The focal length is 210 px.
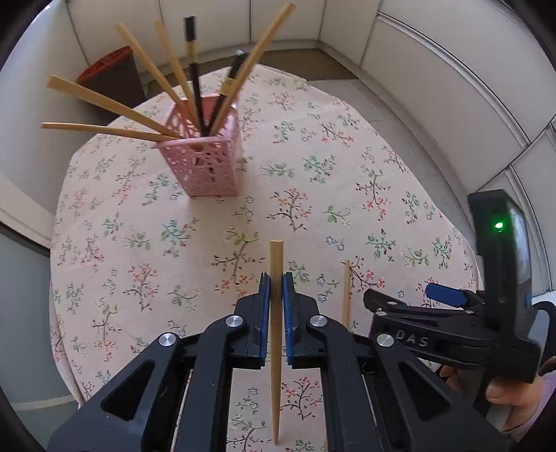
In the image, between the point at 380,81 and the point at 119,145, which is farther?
the point at 380,81

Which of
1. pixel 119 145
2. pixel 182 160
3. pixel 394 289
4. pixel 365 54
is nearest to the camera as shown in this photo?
pixel 182 160

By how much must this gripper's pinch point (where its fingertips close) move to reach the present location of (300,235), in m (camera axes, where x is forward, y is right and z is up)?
(0.113, 0.025, 0.025)

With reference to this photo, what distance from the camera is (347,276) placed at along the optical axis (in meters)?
0.227

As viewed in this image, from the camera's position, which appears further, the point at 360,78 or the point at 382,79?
the point at 360,78

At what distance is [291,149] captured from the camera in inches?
11.38

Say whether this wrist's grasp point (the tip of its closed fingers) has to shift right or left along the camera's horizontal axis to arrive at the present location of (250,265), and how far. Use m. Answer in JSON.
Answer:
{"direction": "left", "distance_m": 0.029}

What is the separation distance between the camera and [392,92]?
0.669m

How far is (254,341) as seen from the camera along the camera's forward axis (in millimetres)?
69

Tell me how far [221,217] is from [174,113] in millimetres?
133

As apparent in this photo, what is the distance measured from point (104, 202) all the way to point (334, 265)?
338 millimetres

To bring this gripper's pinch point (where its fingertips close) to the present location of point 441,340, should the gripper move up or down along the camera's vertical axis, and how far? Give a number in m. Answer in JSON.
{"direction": "down", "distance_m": 0.031}

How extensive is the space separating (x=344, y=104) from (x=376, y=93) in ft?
2.197

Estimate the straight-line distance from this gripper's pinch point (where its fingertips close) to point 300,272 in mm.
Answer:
101

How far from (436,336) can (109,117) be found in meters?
1.099

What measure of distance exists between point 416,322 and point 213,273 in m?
0.196

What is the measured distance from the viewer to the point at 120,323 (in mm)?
188

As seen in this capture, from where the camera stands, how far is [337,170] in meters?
0.280

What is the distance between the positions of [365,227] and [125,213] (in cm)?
31.9

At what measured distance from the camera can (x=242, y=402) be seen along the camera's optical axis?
0.556 feet

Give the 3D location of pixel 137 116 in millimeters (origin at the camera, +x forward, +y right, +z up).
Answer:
(124, -110, 86)

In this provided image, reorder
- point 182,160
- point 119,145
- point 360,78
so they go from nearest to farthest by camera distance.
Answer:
point 182,160, point 119,145, point 360,78

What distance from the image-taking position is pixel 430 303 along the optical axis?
0.217 m

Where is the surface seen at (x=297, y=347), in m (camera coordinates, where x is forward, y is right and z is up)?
(0.066, 0.007, -0.042)

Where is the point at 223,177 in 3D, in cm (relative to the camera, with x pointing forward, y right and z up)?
(22.2, -5.8, 5.3)

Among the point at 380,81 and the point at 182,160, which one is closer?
the point at 182,160

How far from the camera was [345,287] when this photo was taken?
22.3cm
